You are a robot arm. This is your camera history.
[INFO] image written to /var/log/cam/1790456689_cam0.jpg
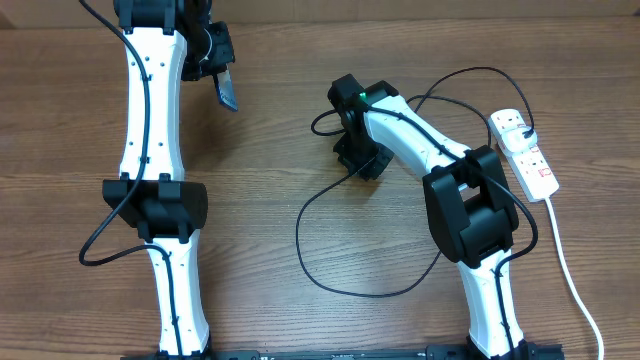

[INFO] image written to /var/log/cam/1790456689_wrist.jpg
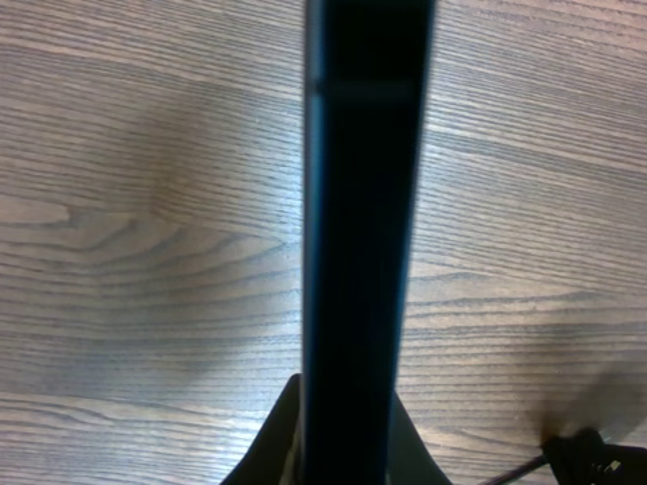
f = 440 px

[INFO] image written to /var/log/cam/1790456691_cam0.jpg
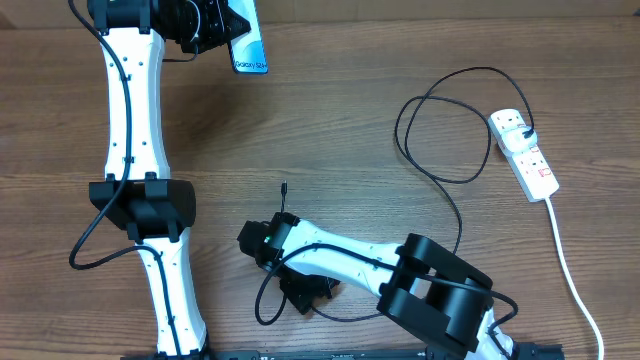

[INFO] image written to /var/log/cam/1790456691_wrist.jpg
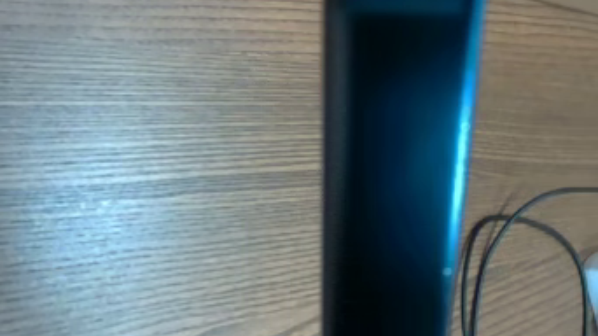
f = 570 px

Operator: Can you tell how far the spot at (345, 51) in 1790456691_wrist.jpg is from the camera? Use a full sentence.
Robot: The spot at (345, 51) in 1790456691_wrist.jpg sits 4.6 centimetres from the camera.
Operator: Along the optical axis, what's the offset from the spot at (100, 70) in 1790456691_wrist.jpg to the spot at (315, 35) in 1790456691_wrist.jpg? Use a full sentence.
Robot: The additional distance from the camera to the spot at (315, 35) in 1790456691_wrist.jpg, beyond the spot at (100, 70) in 1790456691_wrist.jpg, is 8.1 centimetres.
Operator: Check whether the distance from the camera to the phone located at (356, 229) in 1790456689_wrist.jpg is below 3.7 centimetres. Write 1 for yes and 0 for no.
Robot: 0
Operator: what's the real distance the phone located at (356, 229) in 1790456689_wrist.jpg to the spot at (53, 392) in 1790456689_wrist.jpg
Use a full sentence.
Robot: The vector from the phone located at (356, 229) in 1790456689_wrist.jpg to the spot at (53, 392) in 1790456689_wrist.jpg has a length of 30.8 centimetres.
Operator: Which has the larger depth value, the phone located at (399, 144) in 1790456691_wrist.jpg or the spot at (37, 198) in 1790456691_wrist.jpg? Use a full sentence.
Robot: Measured from the camera, the farther of the phone located at (399, 144) in 1790456691_wrist.jpg and the spot at (37, 198) in 1790456691_wrist.jpg is the spot at (37, 198) in 1790456691_wrist.jpg.
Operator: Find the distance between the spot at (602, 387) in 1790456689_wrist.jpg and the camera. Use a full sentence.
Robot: From where the picture was taken, the spot at (602, 387) in 1790456689_wrist.jpg is about 34.5 centimetres away.
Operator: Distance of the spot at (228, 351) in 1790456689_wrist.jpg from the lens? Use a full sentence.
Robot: Along the camera's viewing axis, the spot at (228, 351) in 1790456689_wrist.jpg is 29.2 centimetres out.
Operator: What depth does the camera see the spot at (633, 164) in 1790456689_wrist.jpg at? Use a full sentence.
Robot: Along the camera's viewing axis, the spot at (633, 164) in 1790456689_wrist.jpg is 31.9 centimetres out.
